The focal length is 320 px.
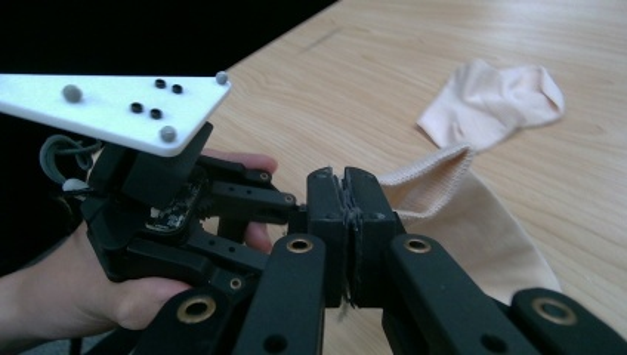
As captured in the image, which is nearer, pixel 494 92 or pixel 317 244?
pixel 317 244

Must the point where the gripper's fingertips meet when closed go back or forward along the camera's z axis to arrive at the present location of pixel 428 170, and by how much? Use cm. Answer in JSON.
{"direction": "forward", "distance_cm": 5.0}

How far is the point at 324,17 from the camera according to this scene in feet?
1.70

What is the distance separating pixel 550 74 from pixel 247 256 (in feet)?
1.09

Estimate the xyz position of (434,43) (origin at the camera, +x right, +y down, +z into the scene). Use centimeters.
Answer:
(14.8, -16.3, 39.1)

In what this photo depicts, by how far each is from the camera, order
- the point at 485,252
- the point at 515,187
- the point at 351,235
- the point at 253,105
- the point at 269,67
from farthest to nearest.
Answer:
the point at 269,67 > the point at 253,105 > the point at 515,187 > the point at 485,252 > the point at 351,235

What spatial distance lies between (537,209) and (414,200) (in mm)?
118

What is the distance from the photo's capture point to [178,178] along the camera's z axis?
12.7cm

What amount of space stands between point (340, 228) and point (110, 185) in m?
0.08

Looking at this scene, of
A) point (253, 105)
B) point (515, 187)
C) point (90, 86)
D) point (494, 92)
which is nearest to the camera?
point (90, 86)

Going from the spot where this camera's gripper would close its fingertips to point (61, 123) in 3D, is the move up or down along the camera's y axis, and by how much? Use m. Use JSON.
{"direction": "up", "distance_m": 0.024}

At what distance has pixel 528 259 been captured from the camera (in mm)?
189

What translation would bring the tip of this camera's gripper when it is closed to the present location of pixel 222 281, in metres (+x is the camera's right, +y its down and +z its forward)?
(-0.045, 0.035, 0.016)

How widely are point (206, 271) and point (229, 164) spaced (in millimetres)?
80

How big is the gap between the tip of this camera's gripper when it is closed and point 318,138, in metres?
0.22

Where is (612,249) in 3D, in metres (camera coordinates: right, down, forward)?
(0.182, 0.044, 0.194)

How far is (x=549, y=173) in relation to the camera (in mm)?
237

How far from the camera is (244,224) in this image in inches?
7.86

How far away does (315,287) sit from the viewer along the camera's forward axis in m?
0.06

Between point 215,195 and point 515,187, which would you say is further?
point 515,187

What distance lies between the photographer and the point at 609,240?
19.7 centimetres

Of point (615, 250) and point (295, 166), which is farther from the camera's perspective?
point (295, 166)

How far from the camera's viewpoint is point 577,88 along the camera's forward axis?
0.940 feet

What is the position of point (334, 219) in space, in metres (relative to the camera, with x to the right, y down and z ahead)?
(0.005, 0.010, 0.077)

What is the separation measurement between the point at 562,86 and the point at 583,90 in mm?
16

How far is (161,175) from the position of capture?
123mm

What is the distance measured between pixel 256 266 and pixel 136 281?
47 millimetres
